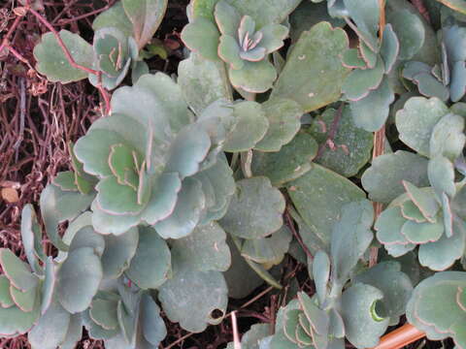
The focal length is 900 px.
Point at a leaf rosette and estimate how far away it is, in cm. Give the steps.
Location: (158, 161)
Opposite edges: (158, 233), (162, 74)
Span in the image = √((162 - 158)² + (233 - 74)²) = 159 px
True span ≈ 9.8 cm
Distance from the camera = focal length × true span / span in the image = 900 × 9.8 / 159 = 55.5 cm
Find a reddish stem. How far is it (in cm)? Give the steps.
Location: (73, 60)
Opposite edges: (30, 8), (110, 111)
Span in the image = √((110 - 30)² + (111 - 8)²) = 130 px
True span ≈ 9.5 cm
Distance from the camera = focal length × true span / span in the image = 900 × 9.5 / 130 = 65.8 cm
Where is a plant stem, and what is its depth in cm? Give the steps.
Location: (377, 206)
Opposite edges: (373, 266), (383, 125)
Span in the image = √((383 - 373)² + (266 - 125)²) = 141 px
True span ≈ 9.9 cm
Distance from the camera = focal length × true span / span in the image = 900 × 9.9 / 141 = 63.2 cm
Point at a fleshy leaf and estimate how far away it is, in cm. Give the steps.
Location: (316, 67)
Opposite edges: (298, 102), (333, 28)
Span in the image = √((333 - 298)² + (102 - 28)²) = 82 px
True span ≈ 5.8 cm
Distance from the camera = focal length × true span / span in the image = 900 × 5.8 / 82 = 63.7 cm
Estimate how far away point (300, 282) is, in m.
0.691
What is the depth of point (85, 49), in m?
0.666
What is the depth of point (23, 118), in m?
0.713
